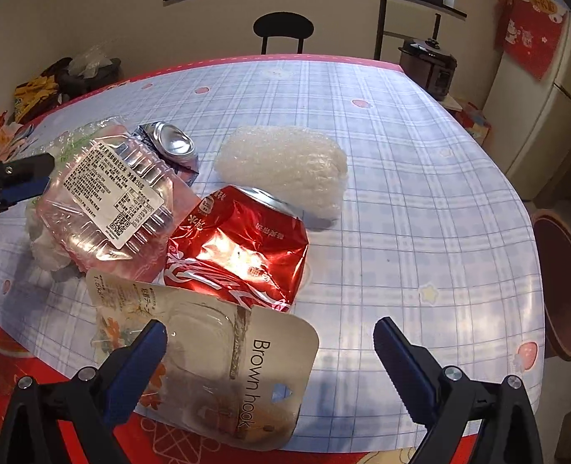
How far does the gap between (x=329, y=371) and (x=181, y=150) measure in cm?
23.5

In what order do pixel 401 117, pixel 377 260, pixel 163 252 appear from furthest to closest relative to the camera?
pixel 401 117 > pixel 377 260 > pixel 163 252

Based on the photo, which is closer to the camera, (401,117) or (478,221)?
(478,221)

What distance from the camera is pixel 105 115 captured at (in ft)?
1.274

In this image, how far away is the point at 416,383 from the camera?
66mm

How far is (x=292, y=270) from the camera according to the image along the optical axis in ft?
0.580

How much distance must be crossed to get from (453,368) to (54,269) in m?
0.306

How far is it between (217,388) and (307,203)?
146mm

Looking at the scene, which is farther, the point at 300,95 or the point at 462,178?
the point at 300,95

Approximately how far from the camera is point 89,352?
160 mm

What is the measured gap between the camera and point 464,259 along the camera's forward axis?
192mm

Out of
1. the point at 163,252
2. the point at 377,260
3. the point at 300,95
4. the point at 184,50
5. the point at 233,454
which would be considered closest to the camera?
the point at 233,454

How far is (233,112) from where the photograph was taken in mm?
331

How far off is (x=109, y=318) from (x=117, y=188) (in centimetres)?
9.8

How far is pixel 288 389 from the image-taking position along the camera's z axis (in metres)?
0.128

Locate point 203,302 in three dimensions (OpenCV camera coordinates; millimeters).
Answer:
(-43, 37, 128)

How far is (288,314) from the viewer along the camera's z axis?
12.6 cm

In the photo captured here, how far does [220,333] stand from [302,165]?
13.5 centimetres

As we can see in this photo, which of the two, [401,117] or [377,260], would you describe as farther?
[401,117]

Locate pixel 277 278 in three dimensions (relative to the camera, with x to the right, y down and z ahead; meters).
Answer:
(-0.005, 0.031, 0.172)

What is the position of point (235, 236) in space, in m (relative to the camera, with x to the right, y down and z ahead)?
(-0.035, 0.003, 0.177)

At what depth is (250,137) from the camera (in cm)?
21.9

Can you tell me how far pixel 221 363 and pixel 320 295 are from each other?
0.091 m
